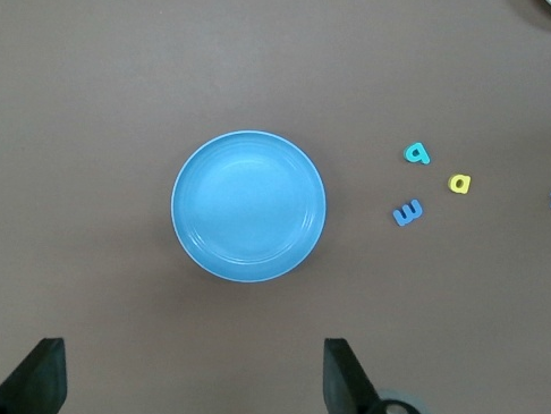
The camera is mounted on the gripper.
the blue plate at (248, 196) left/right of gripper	Right
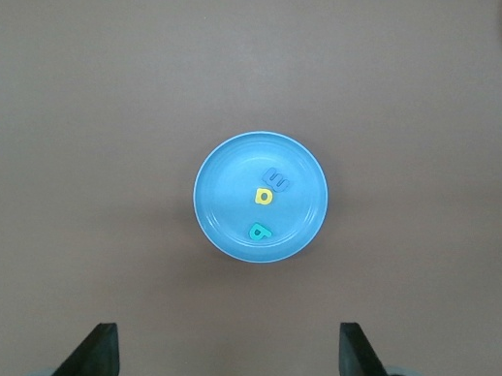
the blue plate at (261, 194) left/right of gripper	Right
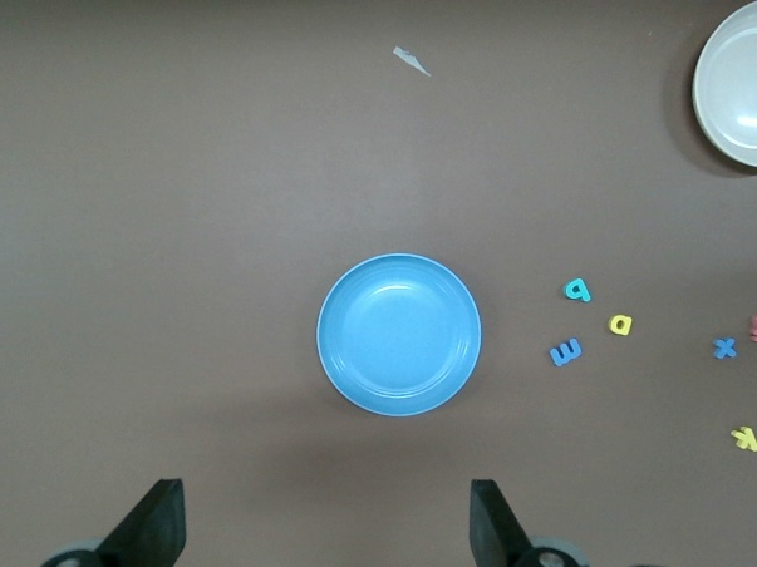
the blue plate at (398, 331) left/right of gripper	Right
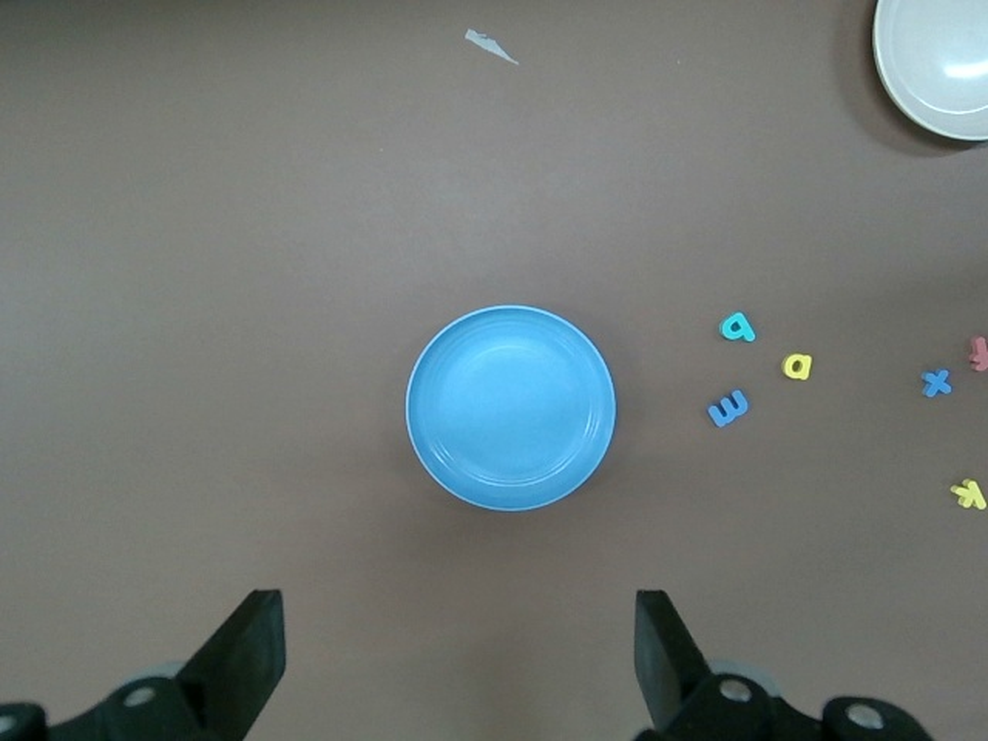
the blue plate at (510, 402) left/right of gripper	Right
